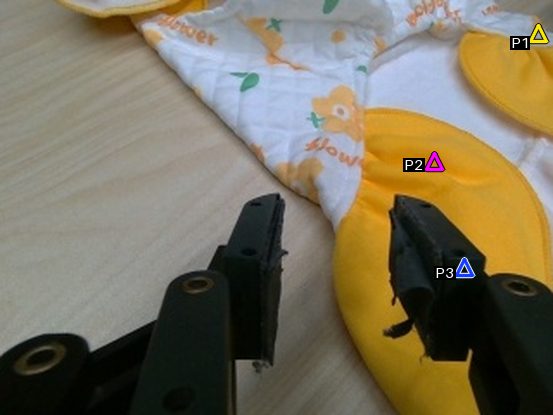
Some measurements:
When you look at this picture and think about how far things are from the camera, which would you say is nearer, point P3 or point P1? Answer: point P3
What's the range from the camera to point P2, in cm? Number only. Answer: 15.1
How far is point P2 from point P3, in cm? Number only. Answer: 9.3
